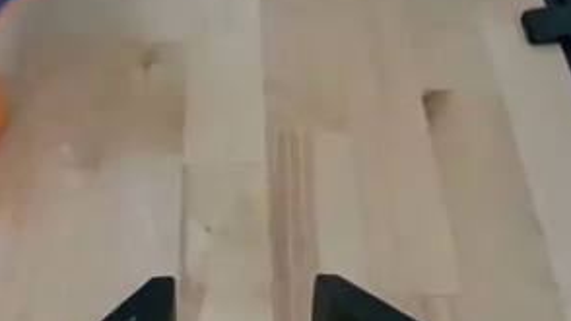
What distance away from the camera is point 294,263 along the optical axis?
321 mm

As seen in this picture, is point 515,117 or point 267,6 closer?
point 515,117

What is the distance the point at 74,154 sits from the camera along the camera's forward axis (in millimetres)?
351

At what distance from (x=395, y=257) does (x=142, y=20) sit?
0.733ft

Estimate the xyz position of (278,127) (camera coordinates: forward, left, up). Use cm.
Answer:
(37.1, 0.5, 1.9)

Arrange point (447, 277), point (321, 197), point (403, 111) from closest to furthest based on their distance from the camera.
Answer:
point (447, 277) → point (321, 197) → point (403, 111)

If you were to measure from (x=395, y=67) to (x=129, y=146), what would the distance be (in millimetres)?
169

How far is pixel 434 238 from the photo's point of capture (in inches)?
13.26

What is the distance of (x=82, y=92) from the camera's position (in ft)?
1.236

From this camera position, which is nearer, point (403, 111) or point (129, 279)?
point (129, 279)

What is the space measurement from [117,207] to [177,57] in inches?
4.45

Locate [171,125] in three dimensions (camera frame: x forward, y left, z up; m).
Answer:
(0.366, 0.067, 0.020)

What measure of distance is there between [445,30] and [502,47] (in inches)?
1.39

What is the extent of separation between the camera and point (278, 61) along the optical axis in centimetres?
40.1

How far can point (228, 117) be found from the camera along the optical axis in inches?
14.68

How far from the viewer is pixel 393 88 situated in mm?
393

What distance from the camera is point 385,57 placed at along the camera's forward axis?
0.408 meters

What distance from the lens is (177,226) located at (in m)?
0.329

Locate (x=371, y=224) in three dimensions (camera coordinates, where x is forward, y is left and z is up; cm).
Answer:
(33.9, -4.4, -3.4)

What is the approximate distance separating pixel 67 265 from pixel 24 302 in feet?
0.093

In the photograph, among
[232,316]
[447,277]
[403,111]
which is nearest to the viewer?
[232,316]

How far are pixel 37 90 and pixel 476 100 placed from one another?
26.4 centimetres

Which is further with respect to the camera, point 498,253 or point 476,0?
point 476,0
